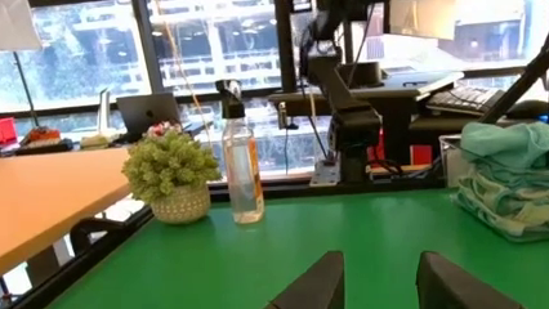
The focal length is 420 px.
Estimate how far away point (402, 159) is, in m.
1.107
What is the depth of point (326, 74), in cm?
85.9
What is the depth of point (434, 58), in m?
3.265
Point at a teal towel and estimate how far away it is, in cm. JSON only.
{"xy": [523, 146], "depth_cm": 49.6}
